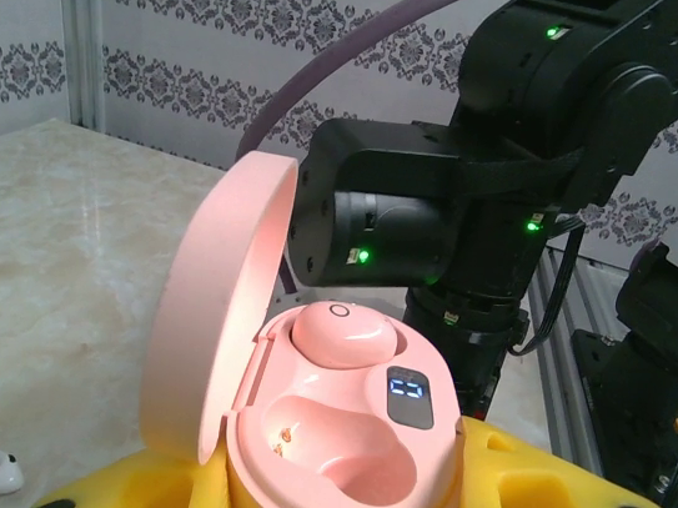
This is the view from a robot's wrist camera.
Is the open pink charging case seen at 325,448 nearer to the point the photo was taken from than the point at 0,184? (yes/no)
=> yes
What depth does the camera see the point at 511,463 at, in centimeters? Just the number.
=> 7.1
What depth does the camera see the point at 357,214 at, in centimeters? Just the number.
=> 19.1
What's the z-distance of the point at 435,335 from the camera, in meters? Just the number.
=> 0.252
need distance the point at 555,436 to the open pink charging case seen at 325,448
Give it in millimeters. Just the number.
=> 373
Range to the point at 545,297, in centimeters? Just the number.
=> 58.5
